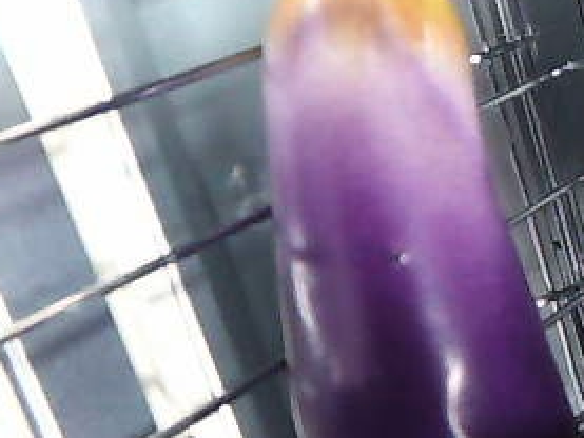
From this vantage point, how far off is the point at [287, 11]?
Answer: 12.5 cm.
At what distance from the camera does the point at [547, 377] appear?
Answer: 11.4 cm.
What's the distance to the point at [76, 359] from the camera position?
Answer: 19.5 cm.
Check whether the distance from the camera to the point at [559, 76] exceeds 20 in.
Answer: No.
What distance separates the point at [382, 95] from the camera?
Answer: 11.5 cm.
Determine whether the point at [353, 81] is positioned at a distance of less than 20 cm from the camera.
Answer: Yes.
